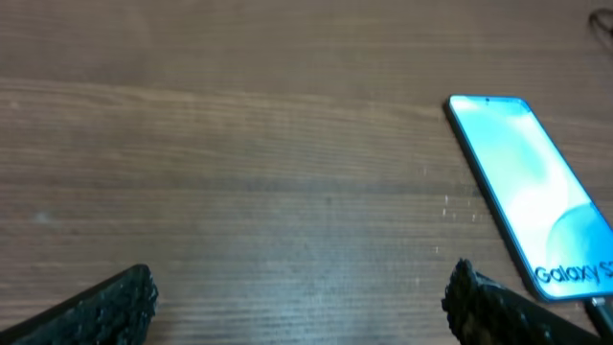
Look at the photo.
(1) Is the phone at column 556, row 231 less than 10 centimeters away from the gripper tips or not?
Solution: no
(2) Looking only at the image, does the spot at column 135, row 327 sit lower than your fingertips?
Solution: yes
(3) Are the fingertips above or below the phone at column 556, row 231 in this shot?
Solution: below
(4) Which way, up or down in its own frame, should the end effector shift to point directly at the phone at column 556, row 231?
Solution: down
